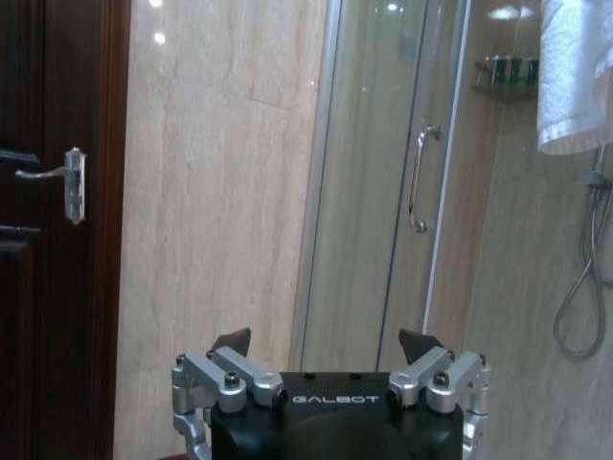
Kindly provide the distance between pixel (142, 164) and pixel (470, 132). I need it in cm. Just the number.

119.6

Range to pixel (41, 401)? I need it in cm. Just the number.

86.4

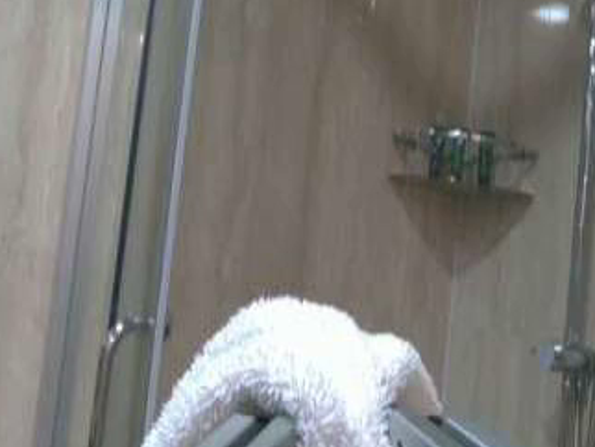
Kindly provide the distance between pixel (425, 2) and pixel (344, 237). I need it in cm. Just the number.

46.0

Range to pixel (558, 76)? I need it in cm. Just the number.

121.9

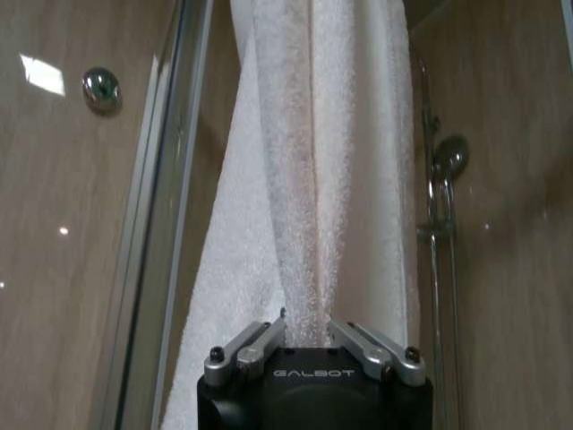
Kindly provide the distance between pixel (426, 79) and pixel (538, 38). I need it in cm. Just the number.

33.0

Range to pixel (538, 38)? I need it in cm. Just the number.

82.3

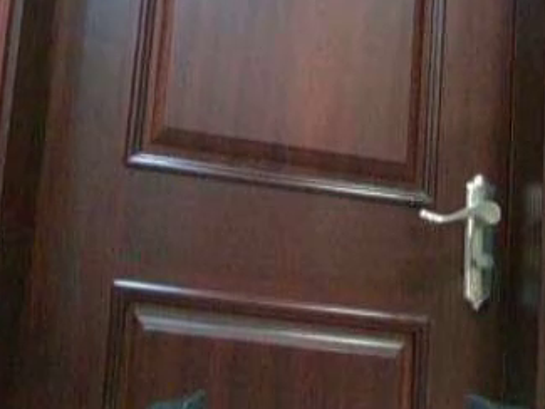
Kindly provide the distance between pixel (401, 391) and pixel (12, 151). I need it in cm. Just the number.

57.1

Range to pixel (493, 275)? I need it in cm. Just the number.

77.8

